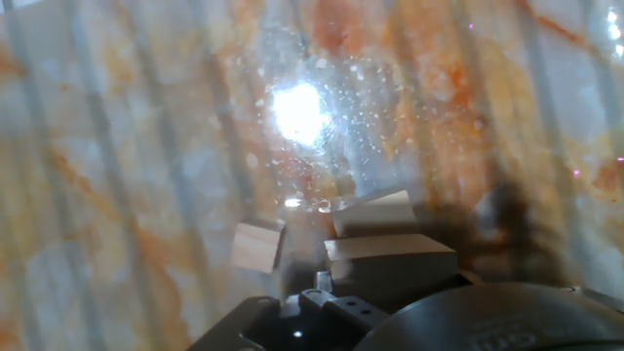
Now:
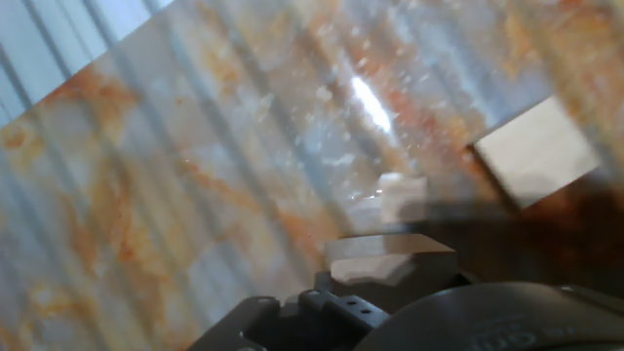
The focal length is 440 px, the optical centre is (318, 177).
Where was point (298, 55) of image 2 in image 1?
[200, 77]
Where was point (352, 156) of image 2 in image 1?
[225, 190]
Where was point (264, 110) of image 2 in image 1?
[151, 121]
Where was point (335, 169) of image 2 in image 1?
[206, 198]
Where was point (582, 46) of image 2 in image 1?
[456, 148]
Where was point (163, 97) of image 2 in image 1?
[49, 78]
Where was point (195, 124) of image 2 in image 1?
[75, 114]
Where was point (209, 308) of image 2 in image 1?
[39, 306]
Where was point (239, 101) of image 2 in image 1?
[127, 105]
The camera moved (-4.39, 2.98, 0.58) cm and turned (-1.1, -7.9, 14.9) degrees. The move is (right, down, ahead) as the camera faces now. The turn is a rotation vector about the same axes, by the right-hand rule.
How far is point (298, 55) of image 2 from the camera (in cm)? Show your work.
In image 1: (200, 77)
Lens distortion: small
Corrected for the turn = (200, 77) rotated by (1.1, 7.9, -14.9) degrees = (240, 96)
Disparity in x = 240 − 298 = -58 px
Pixels from centre = 240 − 318 = -78 px
Depth = (focal length × move right − pixels from centre × move ahead) ÷ disparity = (440 × (-4.39) − (-78) × 0.58) ÷ (-58) = (-1931.6 − (-45.24)) ÷ (-58) = -1886.36 ÷ (-58) = 32.5 cm
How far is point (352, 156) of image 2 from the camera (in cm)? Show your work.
In image 1: (225, 190)
Lens distortion: small
Corrected for the turn = (225, 190) rotated by (1.1, 7.9, -14.9) degrees = (292, 197)
Disparity in x = 292 − 352 = -60 px
Pixels from centre = 292 − 318 = -26 px
Depth = (focal length × move right − pixels from centre × move ahead) ÷ disparity = (440 × (-4.39) − (-26) × 0.58) ÷ (-60) = (-1931.6 − (-15.08)) ÷ (-60) = -1916.52 ÷ (-60) = 31.9 cm
